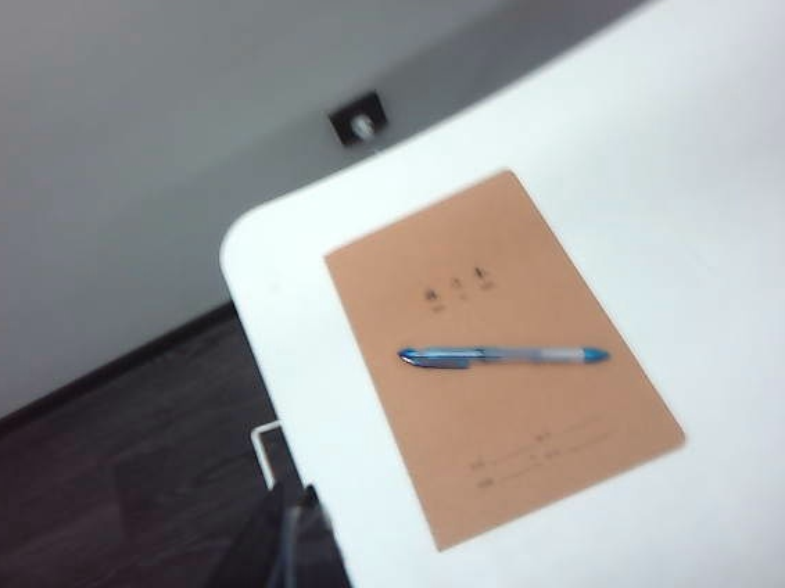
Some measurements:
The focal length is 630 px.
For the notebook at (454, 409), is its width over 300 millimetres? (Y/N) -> N
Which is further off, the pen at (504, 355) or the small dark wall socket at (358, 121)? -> The small dark wall socket
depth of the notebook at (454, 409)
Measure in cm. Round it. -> About 46 centimetres
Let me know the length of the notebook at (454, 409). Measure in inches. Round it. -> About 10 inches
